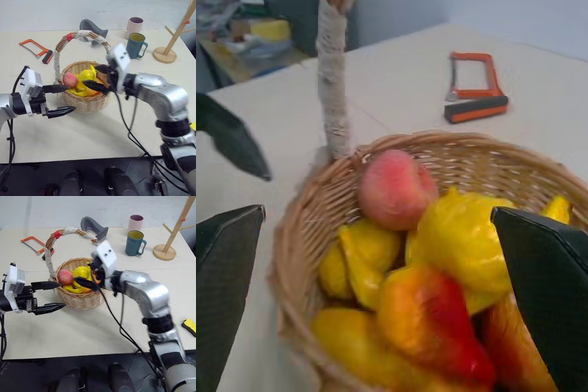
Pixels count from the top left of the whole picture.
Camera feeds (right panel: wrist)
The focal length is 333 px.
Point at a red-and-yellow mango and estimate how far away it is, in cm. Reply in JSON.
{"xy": [426, 313], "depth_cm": 16.4}
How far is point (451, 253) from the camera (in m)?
0.182
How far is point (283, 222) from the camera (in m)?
0.199
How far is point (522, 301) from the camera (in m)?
0.086
